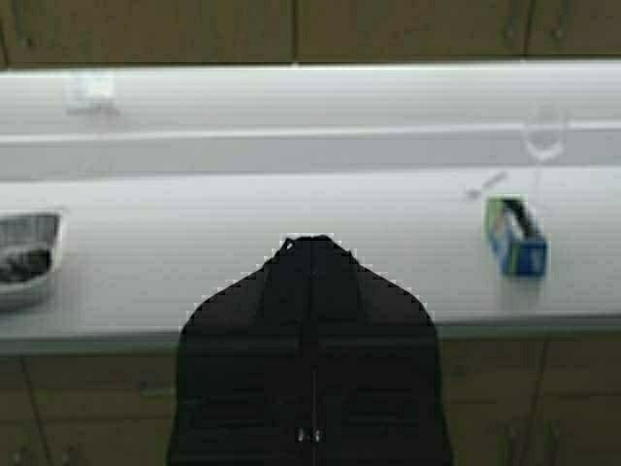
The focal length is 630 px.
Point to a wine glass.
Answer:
[542, 140]

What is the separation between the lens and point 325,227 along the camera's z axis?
109.4cm
